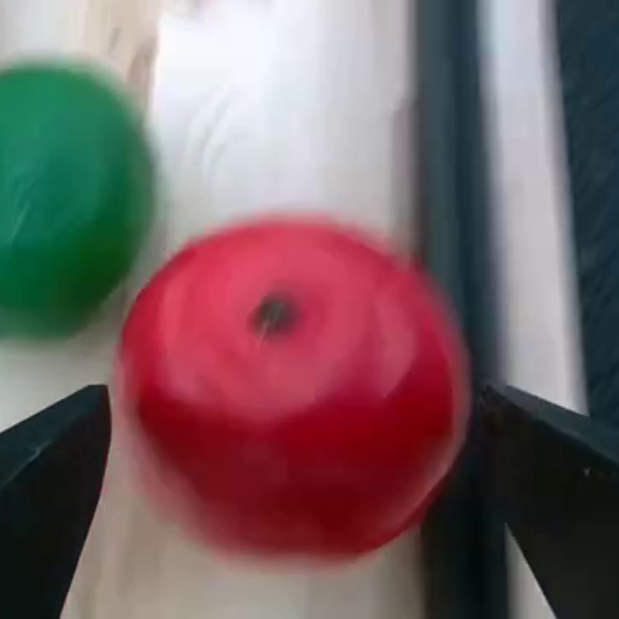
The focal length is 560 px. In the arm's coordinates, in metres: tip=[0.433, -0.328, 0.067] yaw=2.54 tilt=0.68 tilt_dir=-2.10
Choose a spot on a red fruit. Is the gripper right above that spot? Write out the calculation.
Red fruit: at (294, 380)
Where the gripper would land: (292, 407)
Gap right in the image ~ 0.000 m
Gap up in the image ~ 0.004 m
Image right, in the arm's axes = (cos(yaw), sin(yaw)) = (cos(2.54), sin(2.54)) = (-0.824, 0.566)
Image up, in the arm's axes = (-sin(yaw), cos(yaw)) = (-0.566, -0.824)
Move = gap right * image right + gap up * image up = 0.000 * (-0.824, 0.566) + 0.004 * (-0.566, -0.824) = (-0.002, -0.003) m
Target = tip + move = (0.433, -0.328) + (-0.002, -0.003) = (0.431, -0.331) m
Distance to move = sqrt((-0.002)**2 + (-0.003)**2) = 0.004 m
Lined up (within 0.02 m)? 0.004 < 0.02, so yes
